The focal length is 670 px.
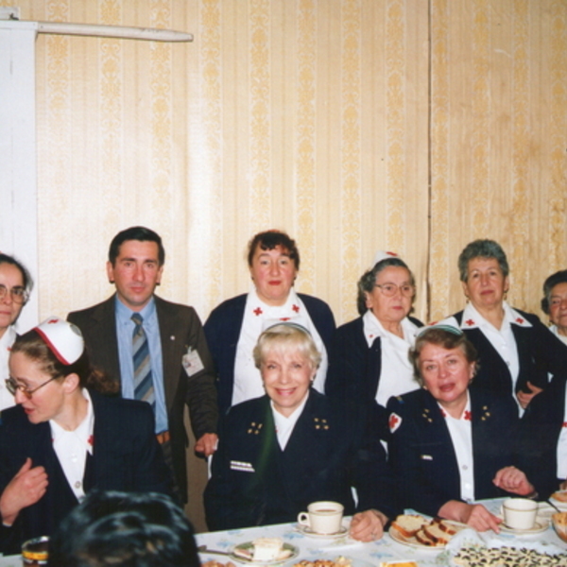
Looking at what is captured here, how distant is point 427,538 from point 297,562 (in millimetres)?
381

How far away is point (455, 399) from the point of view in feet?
8.35

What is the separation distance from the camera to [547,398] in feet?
9.15

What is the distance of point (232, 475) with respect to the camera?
7.75 ft

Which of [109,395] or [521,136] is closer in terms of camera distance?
[109,395]

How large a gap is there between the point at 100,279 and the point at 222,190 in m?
0.90

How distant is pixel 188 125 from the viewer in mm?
4012

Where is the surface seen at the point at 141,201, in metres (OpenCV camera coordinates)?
(-0.85, -0.49, 3.96)

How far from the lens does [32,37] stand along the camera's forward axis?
12.1 feet

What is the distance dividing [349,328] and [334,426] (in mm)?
1080

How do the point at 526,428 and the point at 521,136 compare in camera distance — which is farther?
the point at 521,136

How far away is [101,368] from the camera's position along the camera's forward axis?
10.1ft

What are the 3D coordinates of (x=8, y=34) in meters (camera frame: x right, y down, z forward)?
(-1.50, -1.36, 3.64)

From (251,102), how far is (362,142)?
763mm

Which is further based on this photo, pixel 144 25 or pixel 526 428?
pixel 144 25

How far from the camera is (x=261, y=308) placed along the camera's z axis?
3459 millimetres

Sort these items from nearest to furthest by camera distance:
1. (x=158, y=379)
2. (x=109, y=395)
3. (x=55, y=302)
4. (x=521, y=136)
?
(x=109, y=395), (x=158, y=379), (x=55, y=302), (x=521, y=136)

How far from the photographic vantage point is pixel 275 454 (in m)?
2.37

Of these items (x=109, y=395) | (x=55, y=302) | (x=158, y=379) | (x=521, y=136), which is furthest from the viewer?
(x=521, y=136)

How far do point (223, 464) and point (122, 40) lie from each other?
2674mm

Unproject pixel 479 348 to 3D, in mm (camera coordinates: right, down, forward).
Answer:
(1019, 337, 3465)

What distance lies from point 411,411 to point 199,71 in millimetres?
2511

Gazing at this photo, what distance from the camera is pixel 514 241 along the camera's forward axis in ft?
15.3
